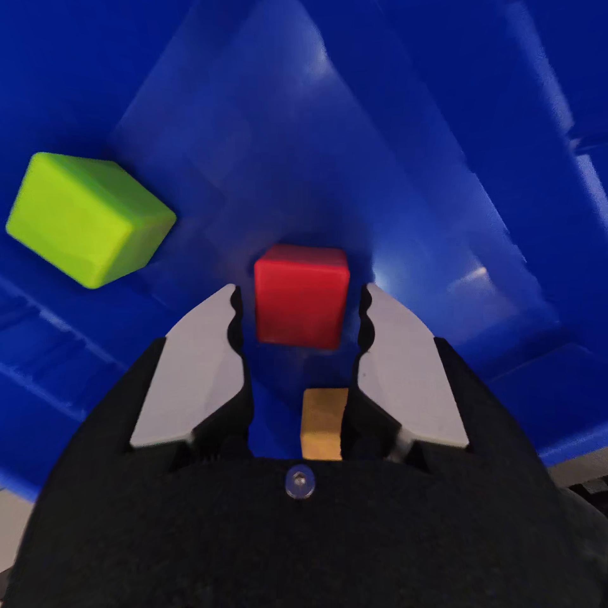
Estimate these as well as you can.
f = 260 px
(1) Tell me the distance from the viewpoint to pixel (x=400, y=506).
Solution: 4.6 centimeters
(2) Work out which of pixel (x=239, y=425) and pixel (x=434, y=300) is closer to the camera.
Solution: Pixel (x=239, y=425)
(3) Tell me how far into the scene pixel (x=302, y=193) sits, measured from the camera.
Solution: 13.5 centimeters
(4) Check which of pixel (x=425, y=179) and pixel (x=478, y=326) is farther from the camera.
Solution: Pixel (x=478, y=326)
